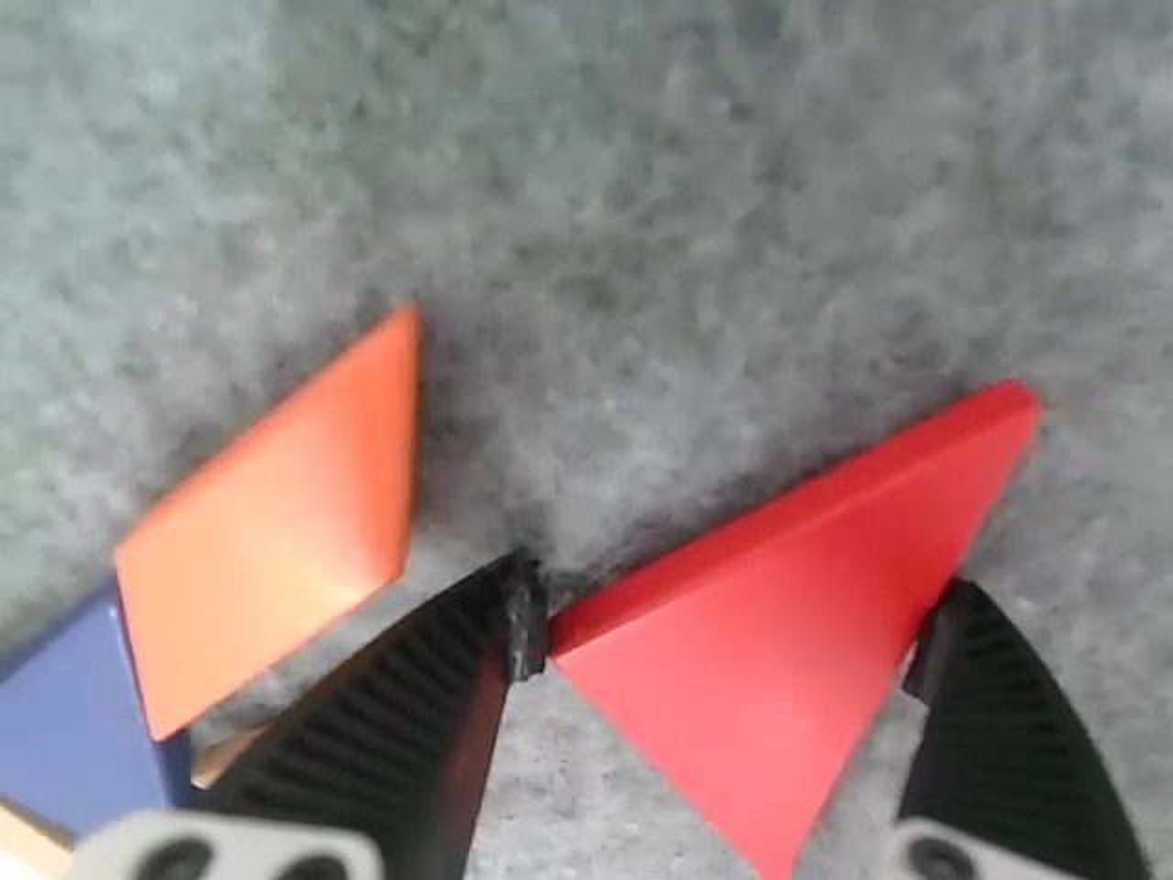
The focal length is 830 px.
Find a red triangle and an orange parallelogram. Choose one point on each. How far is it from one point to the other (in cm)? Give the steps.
Red triangle: pixel (807, 607), depth ≈ 10.9 cm
Orange parallelogram: pixel (277, 532), depth ≈ 10.1 cm
Offset across the image ≈ 6.7 cm
Depth offset = 10.9 - 10.1 = 0.8 cm
Distance = sqrt(offset across the image^2 + depth offset^2) = sqrt(6.7^2 + 0.8^2) = 6.7 cm
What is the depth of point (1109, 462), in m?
0.100
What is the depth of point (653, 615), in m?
0.109
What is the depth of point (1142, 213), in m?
0.084
